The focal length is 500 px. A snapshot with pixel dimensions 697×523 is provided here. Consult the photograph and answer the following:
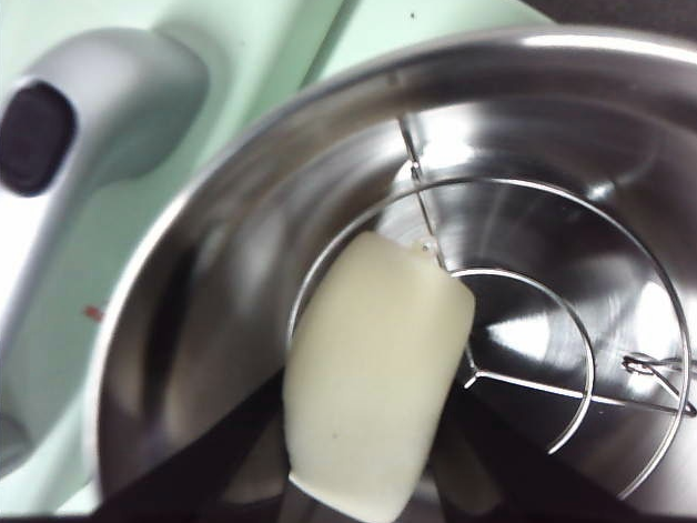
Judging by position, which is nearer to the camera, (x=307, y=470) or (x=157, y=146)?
(x=307, y=470)

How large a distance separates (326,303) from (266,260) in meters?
0.032

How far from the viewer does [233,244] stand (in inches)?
4.19

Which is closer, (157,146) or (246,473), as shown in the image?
(246,473)

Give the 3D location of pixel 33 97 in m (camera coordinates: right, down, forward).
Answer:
(-0.062, -0.032, 0.100)

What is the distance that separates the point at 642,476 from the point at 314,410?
119mm

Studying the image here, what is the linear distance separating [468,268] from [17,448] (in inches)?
5.84

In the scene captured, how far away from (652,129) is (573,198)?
31 millimetres

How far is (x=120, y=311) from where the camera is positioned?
8.9 centimetres

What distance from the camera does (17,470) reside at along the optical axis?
0.164 m

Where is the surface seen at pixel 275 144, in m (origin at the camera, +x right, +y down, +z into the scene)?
(-0.013, -0.021, 0.091)

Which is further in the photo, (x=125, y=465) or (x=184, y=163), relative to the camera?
(x=184, y=163)

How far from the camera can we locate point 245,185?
0.096 metres

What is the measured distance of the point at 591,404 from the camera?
14.9 cm

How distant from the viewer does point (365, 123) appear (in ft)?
0.329

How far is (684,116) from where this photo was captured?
0.089 m

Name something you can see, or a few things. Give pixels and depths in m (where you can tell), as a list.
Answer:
- wire rack (527, 382)
- smooth plain bun (377, 384): 0.091 m

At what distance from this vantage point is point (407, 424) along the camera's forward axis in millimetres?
90
